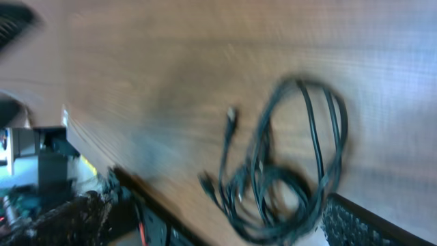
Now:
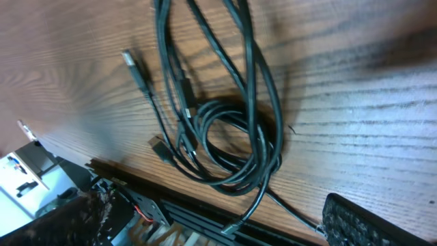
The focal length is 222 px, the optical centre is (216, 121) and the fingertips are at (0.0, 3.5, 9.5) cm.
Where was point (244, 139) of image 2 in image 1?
[285, 201]
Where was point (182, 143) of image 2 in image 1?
[231, 186]
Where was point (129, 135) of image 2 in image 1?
[177, 161]
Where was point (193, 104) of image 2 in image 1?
[265, 163]
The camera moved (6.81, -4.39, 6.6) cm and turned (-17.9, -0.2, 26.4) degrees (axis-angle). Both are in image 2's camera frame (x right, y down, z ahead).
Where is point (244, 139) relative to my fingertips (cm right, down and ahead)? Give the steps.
Same point in image 1: (285, 201)
Lens distortion: small
With the camera's turn undone = (285, 201) rotated by (17.9, 0.2, -26.4) degrees = (295, 94)
Parallax in x = 295 − 244 = 51 px
Pixels from centre = 295 − 216 = 79 px
Depth = (focal length × move right − pixels from centre × move ahead) / parallax = (222 × 6.81 − 79 × 6.6) / 51 = (1511.82 − 521.4) / 51 = 990.42 / 51 = 19.4 cm
Right of the camera = (x − centre x) × depth / focal length = (244 − 216) × 19.4 / 222 = 2.4 cm
Down from the camera = (y − centre y) × depth / focal length = (139 − 121) × 19.4 / 222 = 1.6 cm
Offset = (right, down, depth) − fingertips = (2.4, 1.6, 19.4) − (0.0, 3.5, 9.5) = (2.4, -1.9, 9.9) cm
Between the fingers? no
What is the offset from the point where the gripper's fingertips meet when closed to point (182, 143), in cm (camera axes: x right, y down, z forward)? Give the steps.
Same point in image 1: (231, 186)
Lens distortion: small
With the camera's turn undone = (231, 186) rotated by (17.9, 0.2, -26.4) degrees = (242, 104)
Parallax in x = 242 − 182 = 60 px
Pixels from centre = 242 − 216 = 26 px
Depth = (focal length × move right − pixels from centre × move ahead) / parallax = (222 × 6.81 − 26 × 6.6) / 60 = (1511.82 − 171.6) / 60 = 1340.22 / 60 = 22.3 cm
Right of the camera = (x − centre x) × depth / focal length = (182 − 216) × 22.3 / 222 = -3.4 cm
Down from the camera = (y − centre y) × depth / focal length = (143 − 121) × 22.3 / 222 = 2.2 cm
Offset = (right, down, depth) − fingertips = (-3.4, 2.2, 22.3) − (0.0, 3.5, 9.5) = (-3.4, -1.3, 12.8) cm
Between the fingers? no
